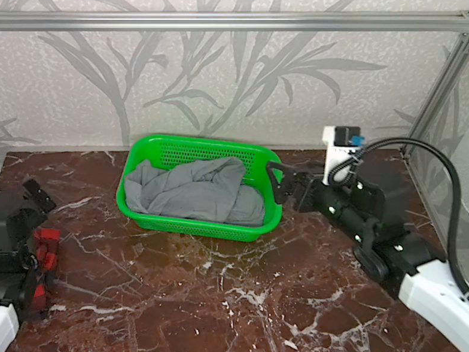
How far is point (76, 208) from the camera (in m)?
1.13
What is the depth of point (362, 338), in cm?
90.2
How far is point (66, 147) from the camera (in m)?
1.29
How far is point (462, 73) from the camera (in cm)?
105.7
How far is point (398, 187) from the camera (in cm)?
56.8
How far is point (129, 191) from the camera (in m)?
1.02
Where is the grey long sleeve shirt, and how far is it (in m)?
(212, 190), 1.092 m
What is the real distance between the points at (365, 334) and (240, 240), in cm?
32.7
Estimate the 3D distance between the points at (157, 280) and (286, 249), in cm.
31.4
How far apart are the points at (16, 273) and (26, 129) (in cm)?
73.8
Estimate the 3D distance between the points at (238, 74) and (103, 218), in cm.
49.7
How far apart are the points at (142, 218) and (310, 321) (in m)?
0.43
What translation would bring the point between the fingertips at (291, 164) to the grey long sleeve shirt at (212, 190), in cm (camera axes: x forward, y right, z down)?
31.2, -11.8, 4.7
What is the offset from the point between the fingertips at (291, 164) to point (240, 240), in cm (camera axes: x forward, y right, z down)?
25.8, -5.5, 16.5
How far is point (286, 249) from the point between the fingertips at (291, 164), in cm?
33.2
